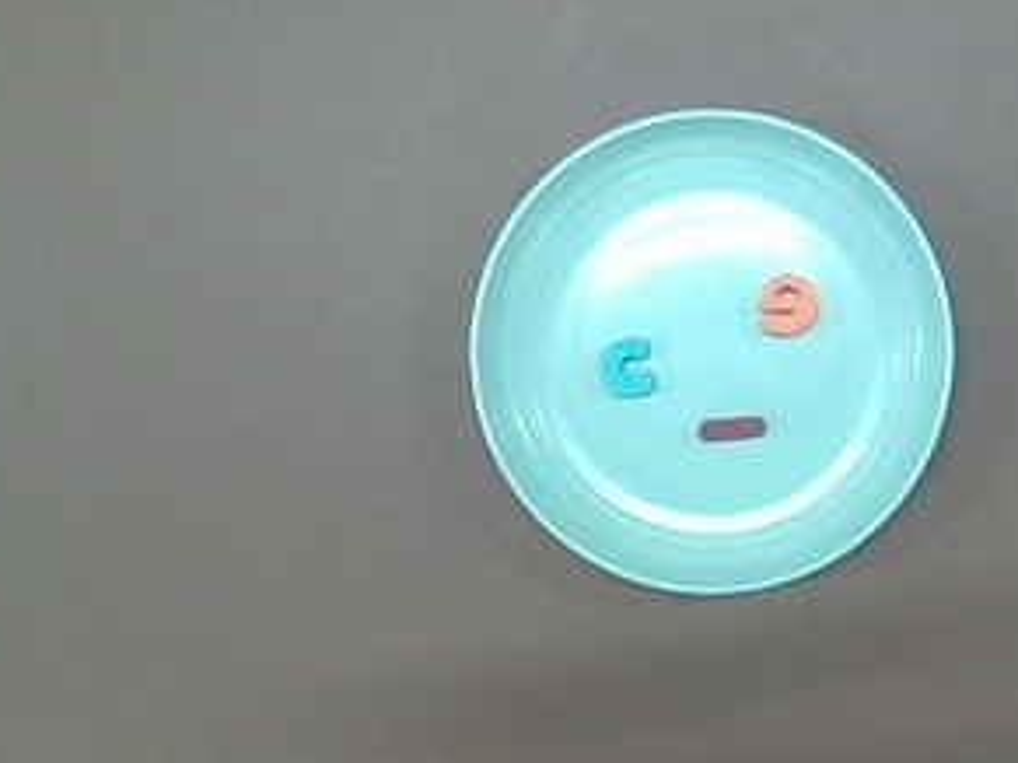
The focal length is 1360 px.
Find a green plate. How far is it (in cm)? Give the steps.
Position in the image: (715, 309)
Edge pixels: (713, 113), (713, 593)
Apparent size = 593 - 113 = 480 px
True size ≈ 19.6 cm
Depth = focal length * true size / apparent size = 1360 * 19.6 / 480 = 55.5 cm
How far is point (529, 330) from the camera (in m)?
0.572
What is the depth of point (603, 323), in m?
0.574
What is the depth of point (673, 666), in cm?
59.7
